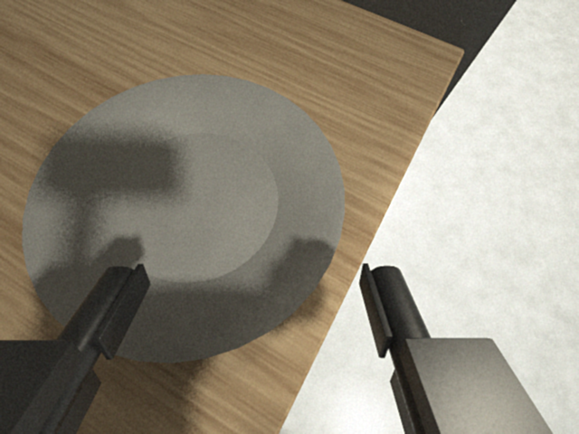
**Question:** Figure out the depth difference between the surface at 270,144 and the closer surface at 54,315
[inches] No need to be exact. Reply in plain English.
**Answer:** Something like 2 in.

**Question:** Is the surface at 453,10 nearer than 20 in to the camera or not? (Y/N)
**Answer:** Y

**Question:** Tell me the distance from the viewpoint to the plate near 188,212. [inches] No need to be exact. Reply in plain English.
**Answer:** It's roughly 7 in from the lens.

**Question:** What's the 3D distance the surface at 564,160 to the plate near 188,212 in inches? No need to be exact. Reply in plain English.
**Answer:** approx 52 in

